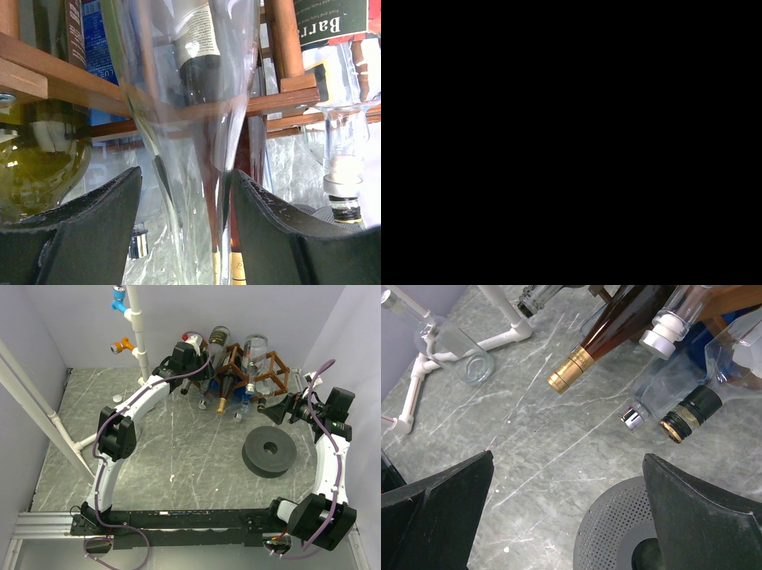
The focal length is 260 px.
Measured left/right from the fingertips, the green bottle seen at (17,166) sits 0.09 m left.
